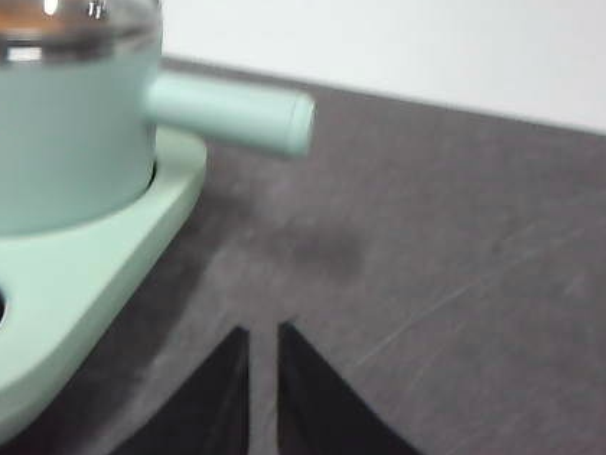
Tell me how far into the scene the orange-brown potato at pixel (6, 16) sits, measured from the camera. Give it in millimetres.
258 millimetres
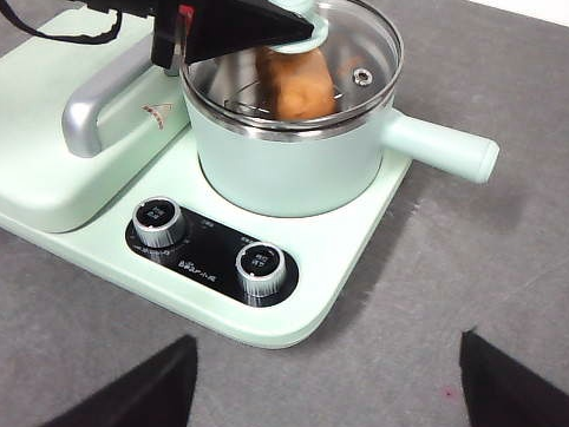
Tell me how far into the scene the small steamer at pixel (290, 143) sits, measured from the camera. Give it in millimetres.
344 millimetres
